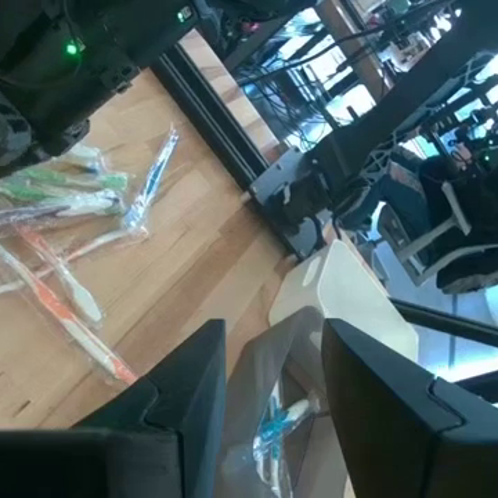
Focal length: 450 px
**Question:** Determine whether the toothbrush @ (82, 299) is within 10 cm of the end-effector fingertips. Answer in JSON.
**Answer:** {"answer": false}

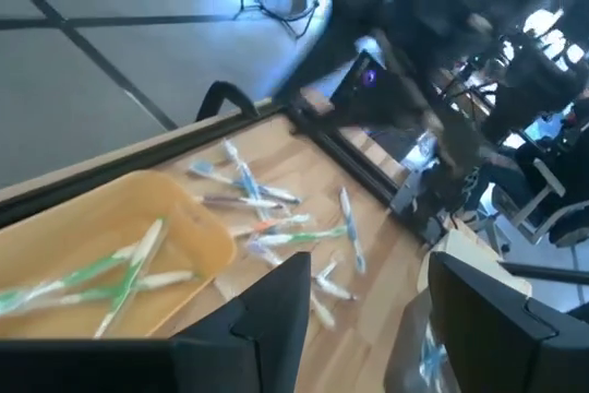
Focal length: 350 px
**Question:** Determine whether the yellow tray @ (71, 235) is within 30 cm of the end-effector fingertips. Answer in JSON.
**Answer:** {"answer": false}

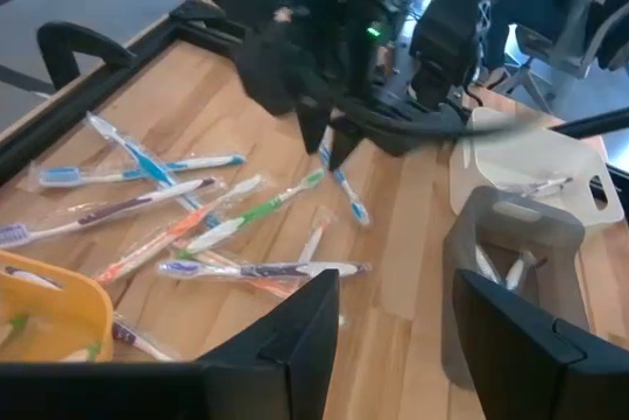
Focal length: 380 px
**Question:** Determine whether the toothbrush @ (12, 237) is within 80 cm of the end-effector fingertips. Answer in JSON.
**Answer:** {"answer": true}

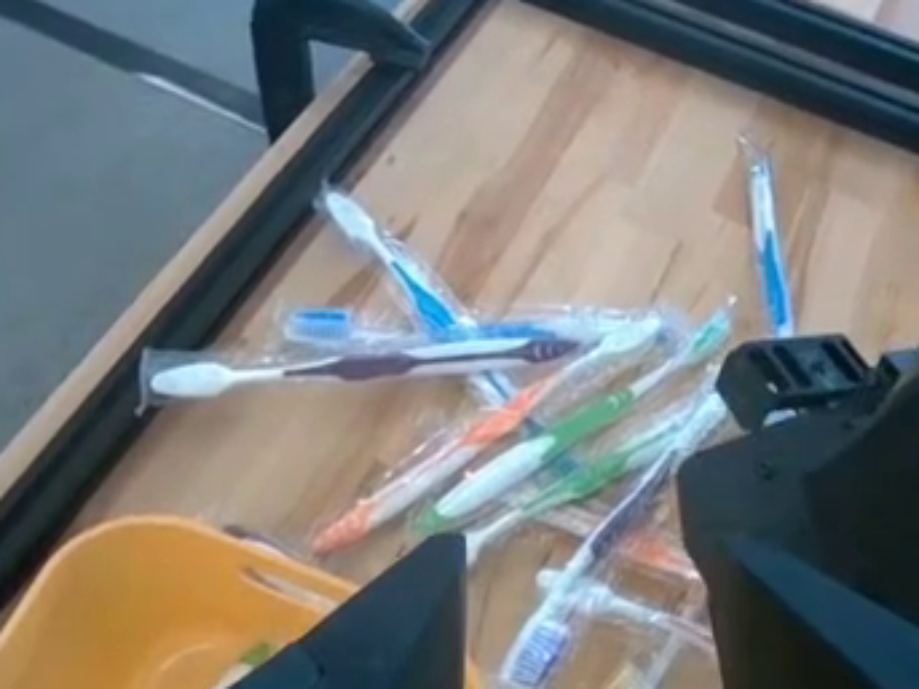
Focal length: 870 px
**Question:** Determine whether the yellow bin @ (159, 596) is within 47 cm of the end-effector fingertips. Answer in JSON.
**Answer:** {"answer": true}

